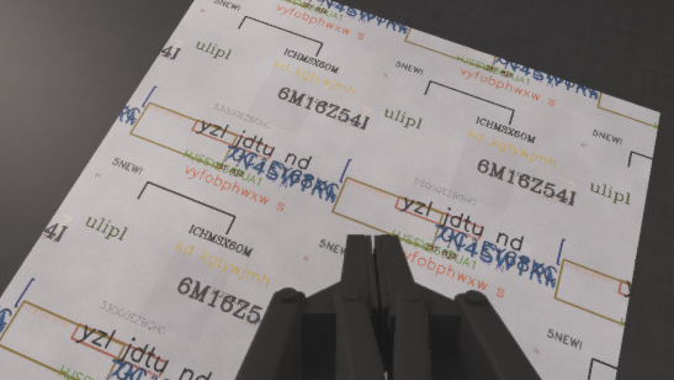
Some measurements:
the point at (276, 89) observed depth ... 22.4 cm
distant one of the point at (568, 302), the point at (550, 110) ... the point at (550, 110)
the point at (30, 332) depth ... 18.3 cm
measured distance the point at (568, 302) to the point at (353, 188) ... 9.0 cm
viewer distance to the point at (582, 151) ... 21.9 cm
the point at (353, 188) z-depth ... 20.8 cm
